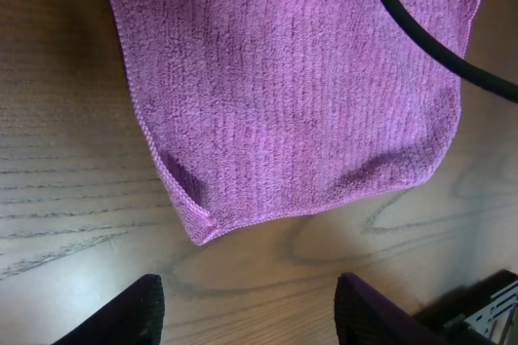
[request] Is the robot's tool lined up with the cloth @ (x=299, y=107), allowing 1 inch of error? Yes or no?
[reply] no
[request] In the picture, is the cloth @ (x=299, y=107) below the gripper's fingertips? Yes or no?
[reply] no
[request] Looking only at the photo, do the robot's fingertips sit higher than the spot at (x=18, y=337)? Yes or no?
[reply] yes
